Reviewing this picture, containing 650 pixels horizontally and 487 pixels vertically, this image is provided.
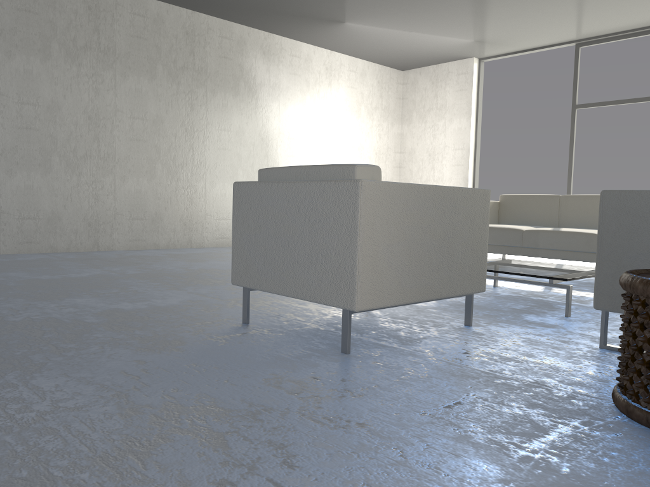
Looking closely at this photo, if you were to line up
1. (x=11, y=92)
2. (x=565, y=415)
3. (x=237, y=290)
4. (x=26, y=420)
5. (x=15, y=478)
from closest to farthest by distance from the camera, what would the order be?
(x=15, y=478) < (x=26, y=420) < (x=565, y=415) < (x=237, y=290) < (x=11, y=92)

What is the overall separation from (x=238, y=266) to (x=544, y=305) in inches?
66.9

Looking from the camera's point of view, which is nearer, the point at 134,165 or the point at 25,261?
the point at 25,261

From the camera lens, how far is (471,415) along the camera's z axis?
54.7 inches

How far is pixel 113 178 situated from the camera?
5.45 metres

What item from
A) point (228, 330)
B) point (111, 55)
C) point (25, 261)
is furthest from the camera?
point (111, 55)

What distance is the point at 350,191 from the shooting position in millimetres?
1866

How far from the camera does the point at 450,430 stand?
129 centimetres

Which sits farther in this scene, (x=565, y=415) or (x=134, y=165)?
(x=134, y=165)

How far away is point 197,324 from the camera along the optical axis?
232cm

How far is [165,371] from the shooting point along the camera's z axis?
5.48ft

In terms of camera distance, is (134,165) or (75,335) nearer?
(75,335)

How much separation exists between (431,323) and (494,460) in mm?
1341

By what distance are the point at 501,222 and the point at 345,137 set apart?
2975 millimetres

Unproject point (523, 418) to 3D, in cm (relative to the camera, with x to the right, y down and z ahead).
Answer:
(49, 43, 138)

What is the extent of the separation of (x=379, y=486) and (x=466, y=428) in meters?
0.36

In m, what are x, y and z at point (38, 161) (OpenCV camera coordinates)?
(-2.54, -0.73, 4.98)

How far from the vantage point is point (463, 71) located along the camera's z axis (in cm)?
750

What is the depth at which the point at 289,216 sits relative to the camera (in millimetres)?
2098

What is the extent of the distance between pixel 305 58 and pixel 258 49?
0.72m

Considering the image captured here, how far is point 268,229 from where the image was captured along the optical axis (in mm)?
2195

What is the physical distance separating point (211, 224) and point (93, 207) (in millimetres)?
1295

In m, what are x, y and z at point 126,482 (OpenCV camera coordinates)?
(-0.36, 0.43, 1.01)
